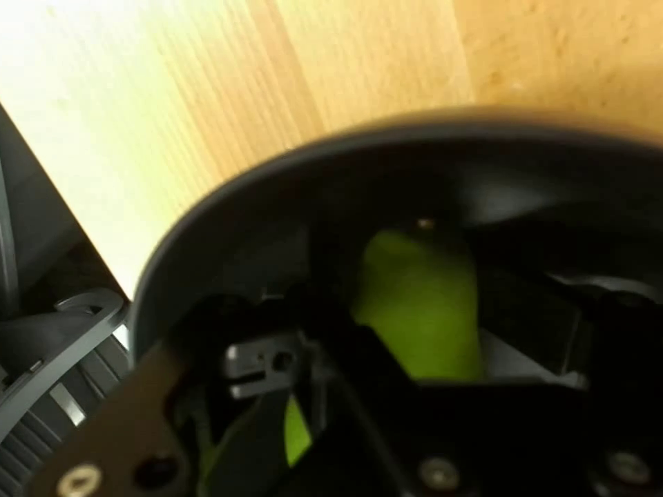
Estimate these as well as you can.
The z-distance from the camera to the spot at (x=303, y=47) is 13.9 centimeters.
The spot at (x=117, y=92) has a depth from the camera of 16.9 centimeters.
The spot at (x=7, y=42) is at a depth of 17.5 centimeters.
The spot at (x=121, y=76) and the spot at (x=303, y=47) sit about 6.7 centimeters from each other.
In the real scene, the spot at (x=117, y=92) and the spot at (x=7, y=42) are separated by 4.5 centimeters, point to point.
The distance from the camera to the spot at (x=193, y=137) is 16.7 centimeters.
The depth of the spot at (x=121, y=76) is 16.5 centimeters.
